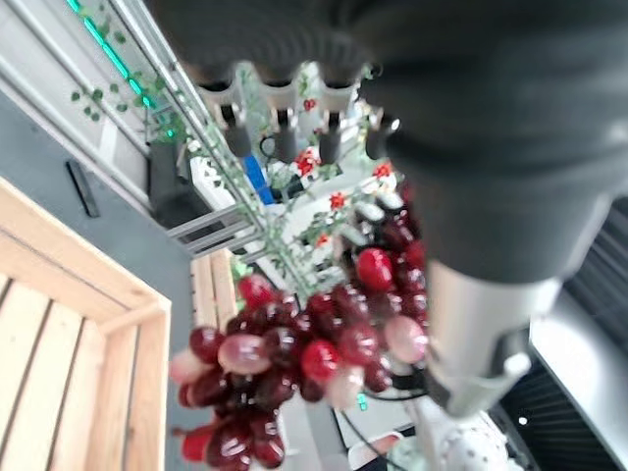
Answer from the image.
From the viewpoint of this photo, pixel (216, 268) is 101 cm away.
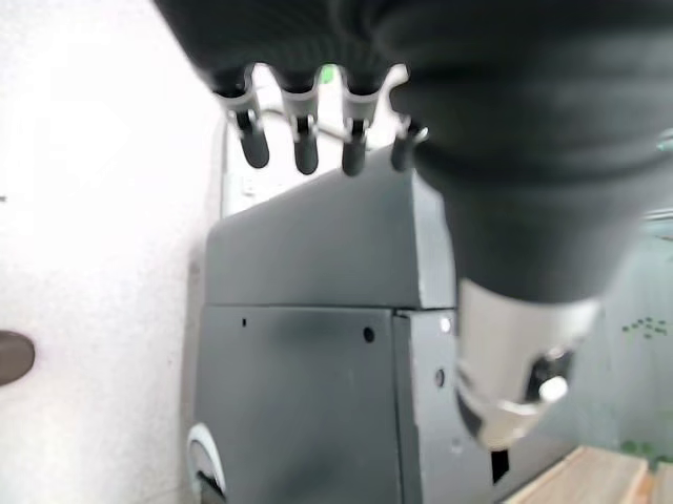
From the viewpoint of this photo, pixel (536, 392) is 9 cm away.
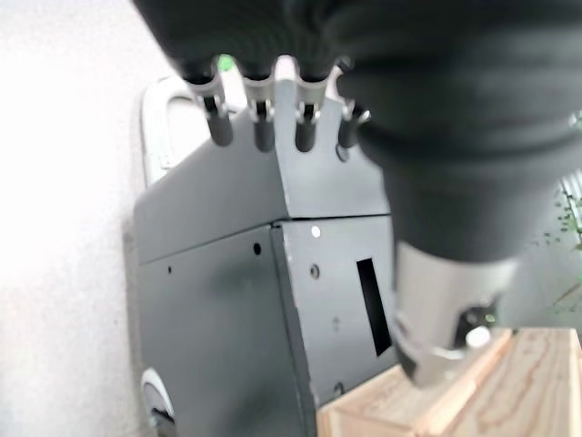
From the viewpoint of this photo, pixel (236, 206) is 26 cm away.
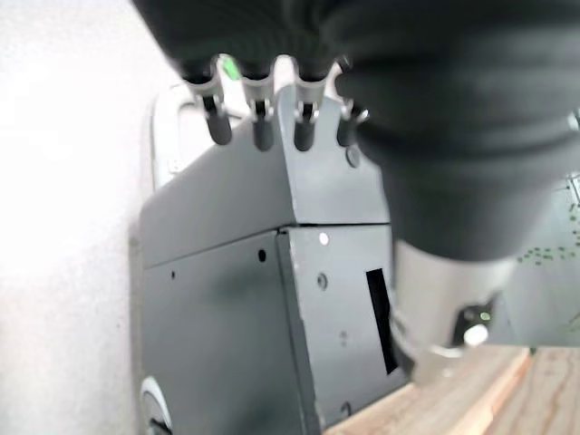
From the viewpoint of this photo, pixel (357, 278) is 24 cm away.
